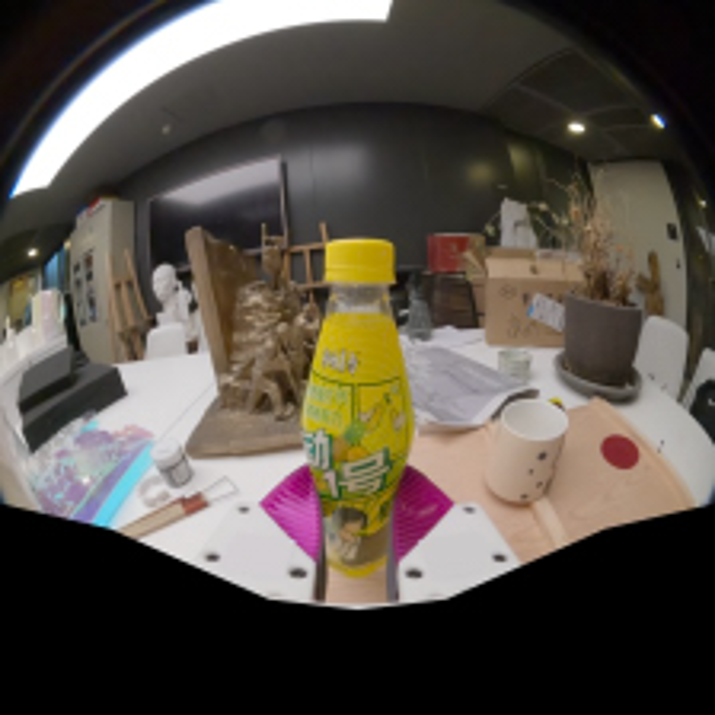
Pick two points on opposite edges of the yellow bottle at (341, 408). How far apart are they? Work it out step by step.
Physical size ≈ 4.2 cm
Opposite edges: (304, 408), (410, 408)
Size in the image = 410 − 304 = 106 px
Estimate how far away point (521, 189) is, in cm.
210.6
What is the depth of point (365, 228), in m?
2.228
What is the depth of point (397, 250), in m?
2.295
